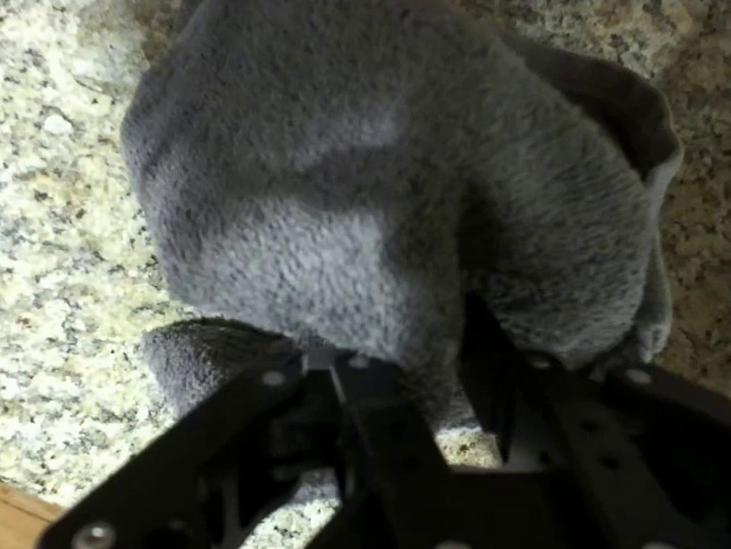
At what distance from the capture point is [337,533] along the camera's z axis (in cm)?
8.3

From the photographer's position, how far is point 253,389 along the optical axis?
0.114 m

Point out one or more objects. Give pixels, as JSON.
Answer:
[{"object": "towel", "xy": [309, 167]}]

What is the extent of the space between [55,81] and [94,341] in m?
0.132

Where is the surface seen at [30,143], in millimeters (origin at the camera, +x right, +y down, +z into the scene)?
(-165, -65, 280)

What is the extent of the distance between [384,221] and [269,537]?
10.49 inches

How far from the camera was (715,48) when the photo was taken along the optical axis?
373 millimetres

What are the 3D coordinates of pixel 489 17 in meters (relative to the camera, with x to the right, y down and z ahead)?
(0.067, -0.141, 0.334)

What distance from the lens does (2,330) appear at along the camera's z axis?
28.6 centimetres

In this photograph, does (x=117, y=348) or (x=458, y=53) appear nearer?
(x=458, y=53)

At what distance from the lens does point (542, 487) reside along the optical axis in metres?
0.095

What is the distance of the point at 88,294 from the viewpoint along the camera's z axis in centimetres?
29.5

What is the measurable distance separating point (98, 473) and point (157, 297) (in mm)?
101

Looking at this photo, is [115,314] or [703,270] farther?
[703,270]

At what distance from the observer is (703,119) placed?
376mm

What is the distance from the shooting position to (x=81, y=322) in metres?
0.296

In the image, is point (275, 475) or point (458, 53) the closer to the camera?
point (275, 475)

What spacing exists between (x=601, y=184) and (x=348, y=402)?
0.082m
